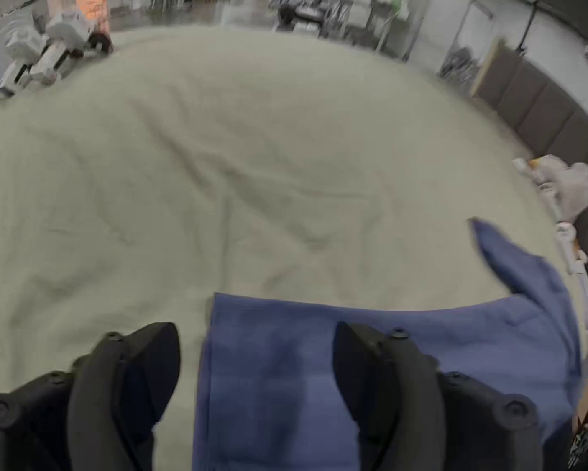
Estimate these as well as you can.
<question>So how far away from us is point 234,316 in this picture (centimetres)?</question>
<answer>13.3 cm</answer>
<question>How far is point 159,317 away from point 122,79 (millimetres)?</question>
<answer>399 mm</answer>
